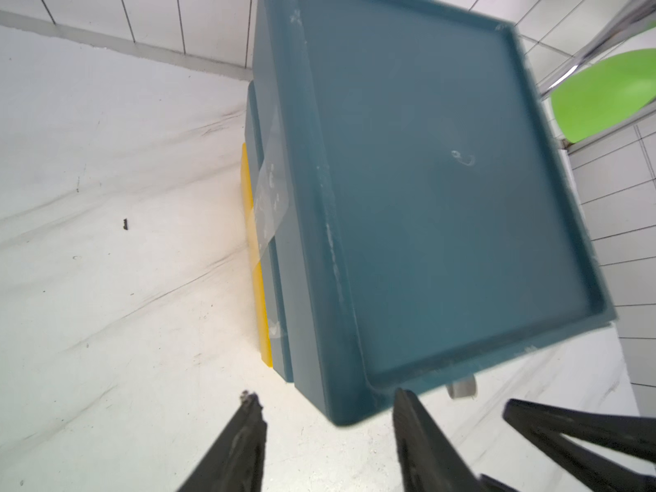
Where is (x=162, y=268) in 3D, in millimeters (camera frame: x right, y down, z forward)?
(-172, 22, 281)

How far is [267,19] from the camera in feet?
0.417

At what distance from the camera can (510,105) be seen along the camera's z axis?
0.609ft

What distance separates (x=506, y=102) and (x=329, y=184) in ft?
0.486

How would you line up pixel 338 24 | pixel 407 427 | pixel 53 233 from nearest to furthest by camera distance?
pixel 407 427 → pixel 338 24 → pixel 53 233

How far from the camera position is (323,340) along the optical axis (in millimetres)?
104

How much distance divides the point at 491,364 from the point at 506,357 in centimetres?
1.0

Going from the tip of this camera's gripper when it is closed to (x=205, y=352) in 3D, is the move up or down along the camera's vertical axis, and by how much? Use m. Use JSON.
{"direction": "down", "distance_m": 0.051}

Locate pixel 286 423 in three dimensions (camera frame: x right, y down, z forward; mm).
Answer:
(-44, 177, 291)

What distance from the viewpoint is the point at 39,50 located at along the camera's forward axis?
11.25 inches

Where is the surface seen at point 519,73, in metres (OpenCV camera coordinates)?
(0.132, -0.112, 0.195)

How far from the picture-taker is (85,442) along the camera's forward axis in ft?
0.754

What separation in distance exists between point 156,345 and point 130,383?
0.036 meters

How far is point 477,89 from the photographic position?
0.177 m

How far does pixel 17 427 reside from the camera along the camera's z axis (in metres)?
0.217

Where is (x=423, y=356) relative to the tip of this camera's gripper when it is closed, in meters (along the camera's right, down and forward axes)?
(0.044, -0.005, 0.027)

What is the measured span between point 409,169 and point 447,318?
7.0cm

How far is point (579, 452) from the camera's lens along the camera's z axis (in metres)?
0.122

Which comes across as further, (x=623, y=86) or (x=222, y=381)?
(x=623, y=86)

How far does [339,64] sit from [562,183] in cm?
15.4

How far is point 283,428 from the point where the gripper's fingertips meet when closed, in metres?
0.237

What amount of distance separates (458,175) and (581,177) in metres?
0.723

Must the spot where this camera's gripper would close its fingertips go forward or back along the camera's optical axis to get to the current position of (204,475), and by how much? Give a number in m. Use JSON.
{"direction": "back", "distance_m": 0.036}

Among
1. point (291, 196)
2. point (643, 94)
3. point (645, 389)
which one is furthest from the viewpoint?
point (645, 389)

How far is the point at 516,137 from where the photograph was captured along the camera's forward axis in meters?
0.180

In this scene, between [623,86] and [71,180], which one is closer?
[71,180]

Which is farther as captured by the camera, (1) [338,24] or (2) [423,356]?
(1) [338,24]
